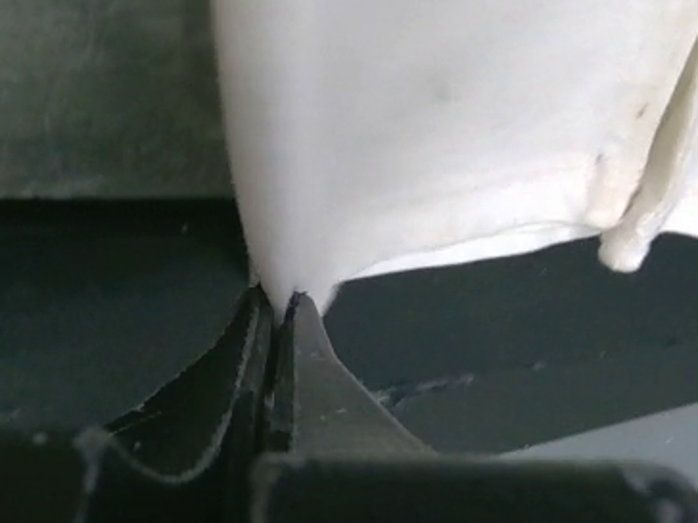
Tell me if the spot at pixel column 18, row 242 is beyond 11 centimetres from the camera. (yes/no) yes
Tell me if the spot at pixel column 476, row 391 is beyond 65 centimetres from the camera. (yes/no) no
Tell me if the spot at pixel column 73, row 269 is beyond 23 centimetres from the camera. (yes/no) no
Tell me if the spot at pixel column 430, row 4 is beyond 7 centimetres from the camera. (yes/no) yes
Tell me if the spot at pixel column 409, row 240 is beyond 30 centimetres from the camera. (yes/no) no
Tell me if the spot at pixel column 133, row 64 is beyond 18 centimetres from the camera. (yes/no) no
